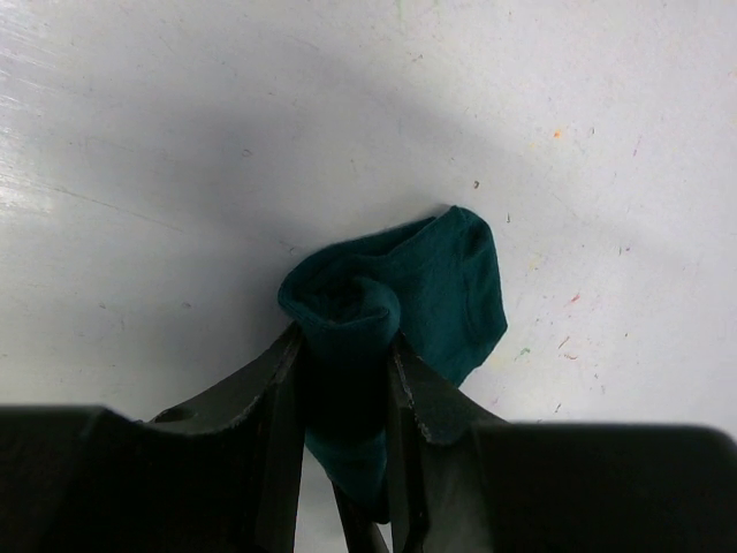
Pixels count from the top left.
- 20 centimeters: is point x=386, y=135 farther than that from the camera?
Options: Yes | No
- No
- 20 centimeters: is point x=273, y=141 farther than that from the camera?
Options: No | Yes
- No
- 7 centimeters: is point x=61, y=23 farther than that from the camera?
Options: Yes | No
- Yes
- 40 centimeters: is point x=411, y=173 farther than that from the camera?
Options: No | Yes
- No
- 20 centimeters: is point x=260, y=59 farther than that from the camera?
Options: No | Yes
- No
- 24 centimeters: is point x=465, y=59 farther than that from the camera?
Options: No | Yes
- No
